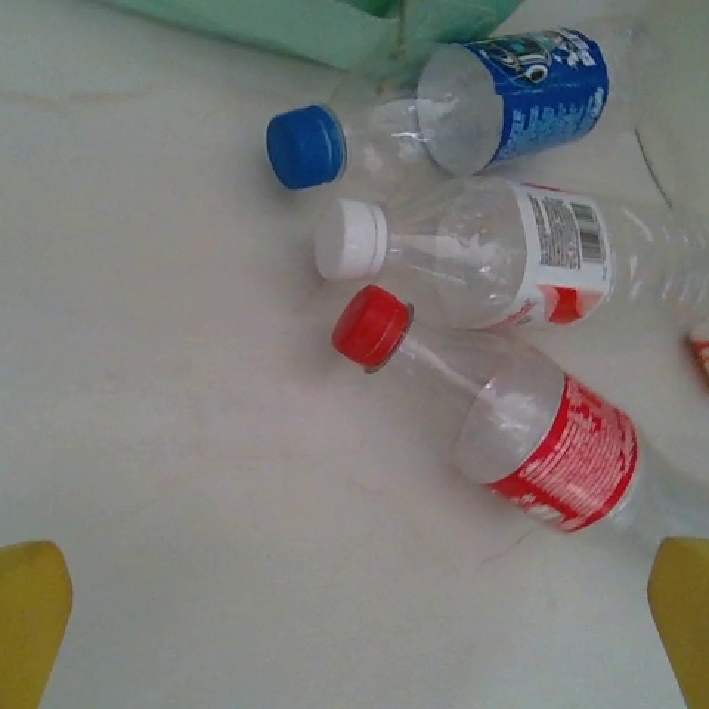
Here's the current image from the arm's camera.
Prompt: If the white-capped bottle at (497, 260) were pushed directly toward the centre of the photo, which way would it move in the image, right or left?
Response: left

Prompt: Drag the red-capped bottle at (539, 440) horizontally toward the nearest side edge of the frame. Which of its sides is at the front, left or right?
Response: right

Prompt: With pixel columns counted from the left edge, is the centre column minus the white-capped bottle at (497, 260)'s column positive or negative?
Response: negative

